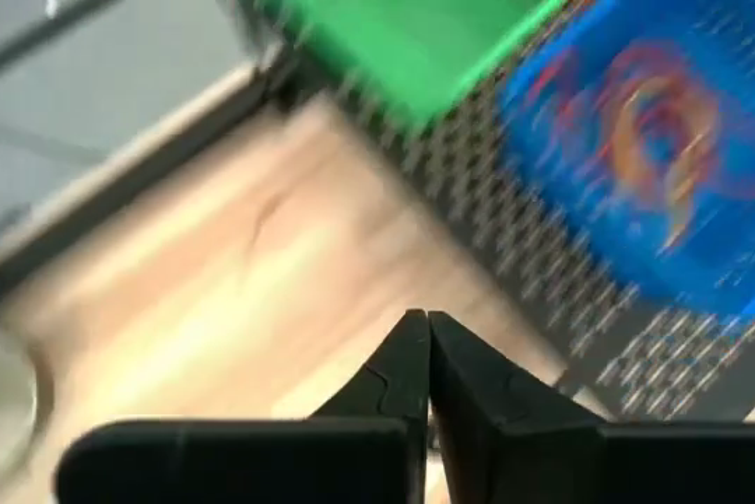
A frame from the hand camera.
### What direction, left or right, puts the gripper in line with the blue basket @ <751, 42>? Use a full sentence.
Relative to the end effector, the blue basket @ <751, 42> falls on the right.

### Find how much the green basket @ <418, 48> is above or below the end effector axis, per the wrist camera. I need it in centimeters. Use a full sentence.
To line the gripper up with the green basket @ <418, 48> in its own frame, it must move 7.5 centimetres up.

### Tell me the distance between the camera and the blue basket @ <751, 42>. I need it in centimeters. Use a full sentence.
The distance from the camera to the blue basket @ <751, 42> is 21.6 centimetres.

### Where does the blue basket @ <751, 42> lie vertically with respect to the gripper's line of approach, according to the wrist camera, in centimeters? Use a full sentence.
The gripper's vertical error to the blue basket @ <751, 42>, expressed in its own frame, is 7.8 centimetres up.

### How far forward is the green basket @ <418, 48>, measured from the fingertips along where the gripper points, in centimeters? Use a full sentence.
Counting only the direction the gripper points, the green basket @ <418, 48> is ahead of the jaw tips by 14.3 centimetres.

